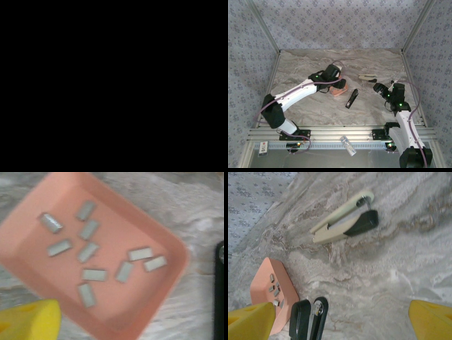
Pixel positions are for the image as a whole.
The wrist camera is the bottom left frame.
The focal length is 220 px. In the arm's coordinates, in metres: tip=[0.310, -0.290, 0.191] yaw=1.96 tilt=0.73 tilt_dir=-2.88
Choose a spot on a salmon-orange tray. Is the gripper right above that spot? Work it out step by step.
Salmon-orange tray: pixel (20, 234)
Where the gripper would land: (131, 299)
Offset right in the picture: about -0.132 m
Offset up in the picture: about 0.073 m
Picture right, in the arm's axes = (cos(yaw), sin(yaw)) = (cos(1.96), sin(1.96)) = (-0.379, 0.925)
Picture up, in the arm's axes = (-sin(yaw), cos(yaw)) = (-0.925, -0.379)
Move = offset right * picture right + offset up * picture up = -0.132 * (-0.379, 0.925) + 0.073 * (-0.925, -0.379) = (-0.017, -0.150) m
New position = tip + move = (0.310, -0.290) + (-0.017, -0.150) = (0.293, -0.440) m
Distance to move = sqrt((-0.017)^2 + (-0.150)^2) = 0.151 m
Lined up (within 0.02 m)? 0.151 >= 0.02, so no
